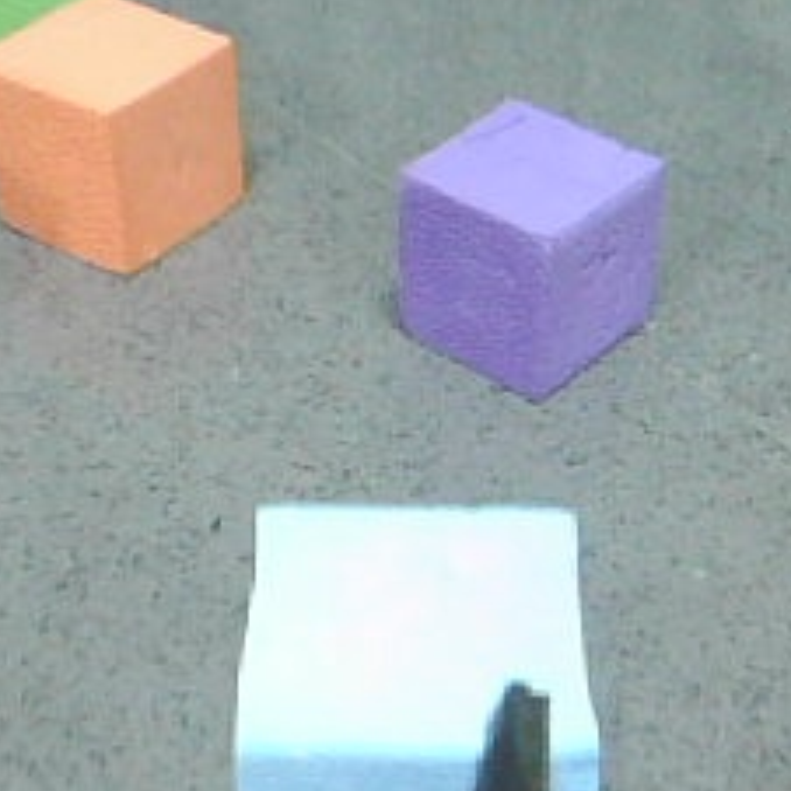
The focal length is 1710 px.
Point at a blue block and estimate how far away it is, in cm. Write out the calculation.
Location: (393, 617)
Opposite edges: (235, 738), (592, 720)
Apparent size = sqrt((592 - 235)^2 + (738 - 720)^2) = 357 px
Actual size: about 6.0 cm
Depth = focal length * actual size / apparent size = 1710 * 6.0 / 357 = 28.7 cm
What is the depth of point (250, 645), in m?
0.29
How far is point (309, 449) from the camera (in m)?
0.51
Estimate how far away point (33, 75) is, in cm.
54.7
